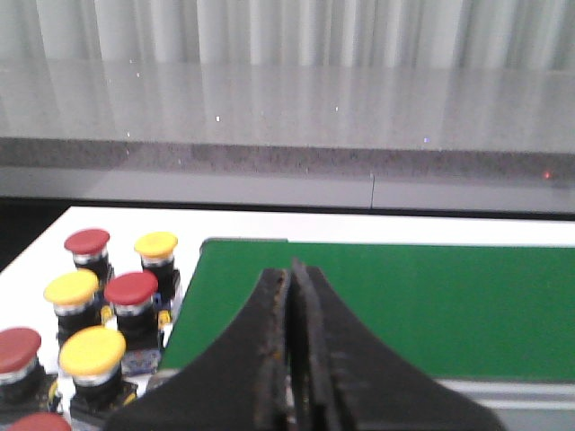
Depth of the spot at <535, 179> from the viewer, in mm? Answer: 558 millimeters
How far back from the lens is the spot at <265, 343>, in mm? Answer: 80 millimeters
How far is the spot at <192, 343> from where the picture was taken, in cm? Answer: 29.2 centimeters
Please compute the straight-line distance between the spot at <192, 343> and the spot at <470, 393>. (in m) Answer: 0.175 meters
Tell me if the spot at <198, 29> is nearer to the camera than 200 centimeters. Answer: yes
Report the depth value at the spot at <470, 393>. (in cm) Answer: 26.6 centimeters
